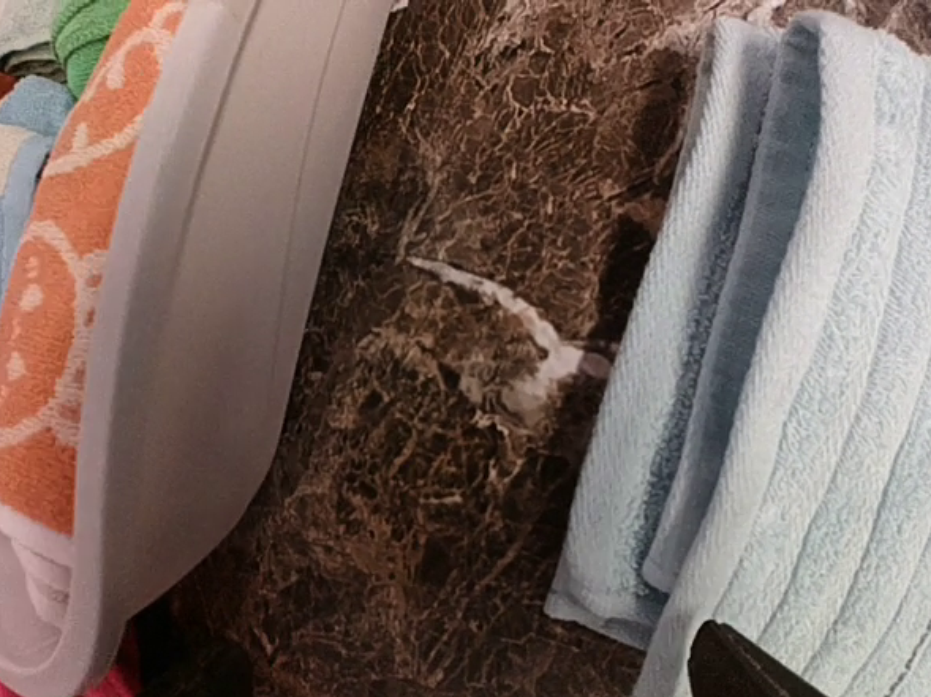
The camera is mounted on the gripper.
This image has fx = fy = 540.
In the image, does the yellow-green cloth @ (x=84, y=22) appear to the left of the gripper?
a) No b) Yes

b) Yes

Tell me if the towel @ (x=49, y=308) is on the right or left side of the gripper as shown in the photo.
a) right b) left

b) left

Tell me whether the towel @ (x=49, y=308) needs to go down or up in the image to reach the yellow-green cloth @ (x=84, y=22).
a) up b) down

a) up

